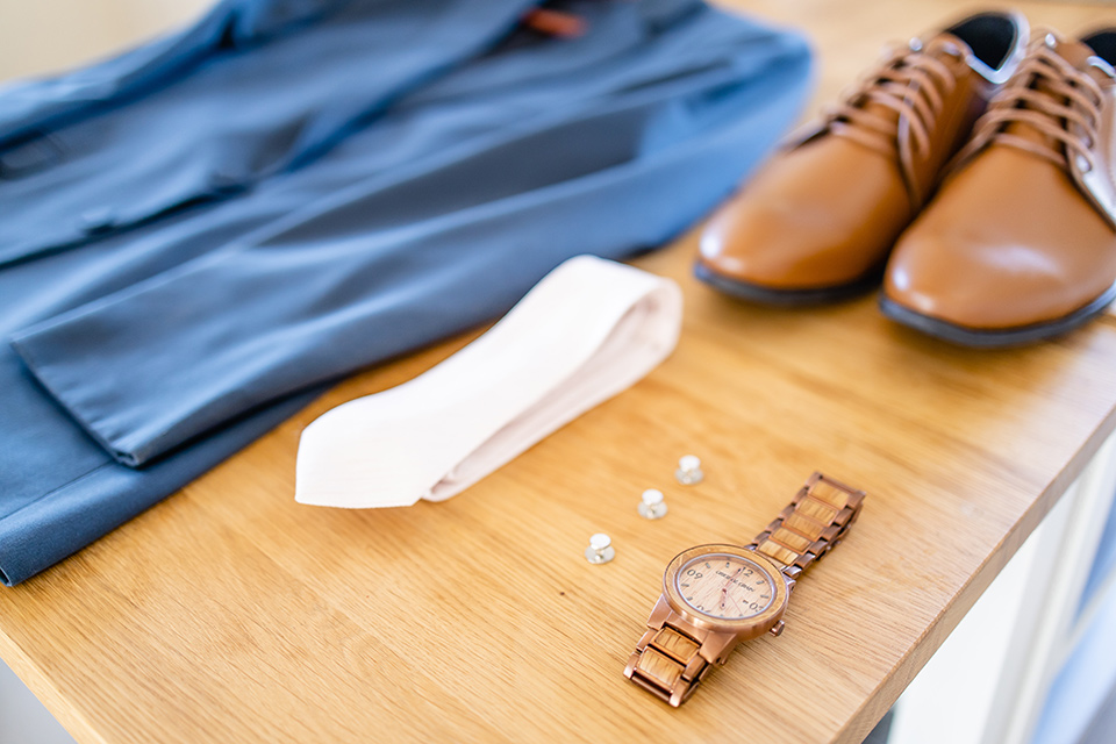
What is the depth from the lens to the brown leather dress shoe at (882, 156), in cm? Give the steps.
Edges: (1016, 12), (744, 298)
True size across the view ≈ 25.5 cm
Size in pixels = √((1016 − 744)² + (298 − 12)²) = 395 px
Focal length ≈ 840 px
Distance = focal length × true size ÷ size in pixels = 840 × 25.5 ÷ 395 = 54.2 cm
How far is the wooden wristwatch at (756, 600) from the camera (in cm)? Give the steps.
Edges: (624, 670), (863, 501)
True size across the view ≈ 11.9 cm
Size in pixels = √((863 − 624)² + (670 − 501)²) = 293 px
Distance = focal length × true size ÷ size in pixels = 840 × 11.9 ÷ 293 = 34.1 cm
